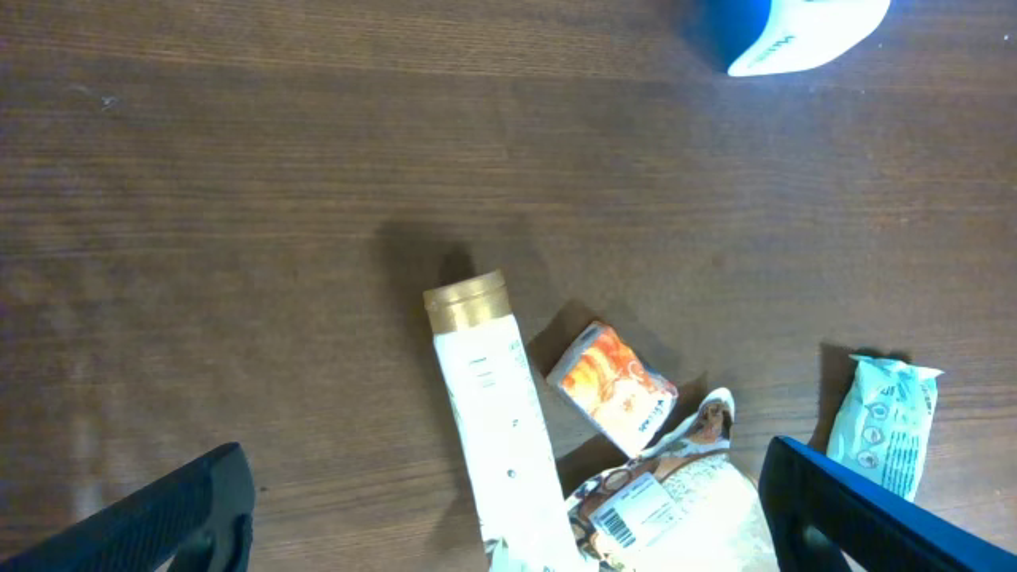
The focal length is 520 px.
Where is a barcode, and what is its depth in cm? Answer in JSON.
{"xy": [612, 523], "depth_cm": 31.9}
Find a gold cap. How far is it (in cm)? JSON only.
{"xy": [467, 302], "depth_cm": 28.6}
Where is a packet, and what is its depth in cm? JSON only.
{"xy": [877, 445], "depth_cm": 37.3}
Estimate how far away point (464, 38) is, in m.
0.325
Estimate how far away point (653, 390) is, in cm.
32.7
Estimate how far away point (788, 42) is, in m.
0.323
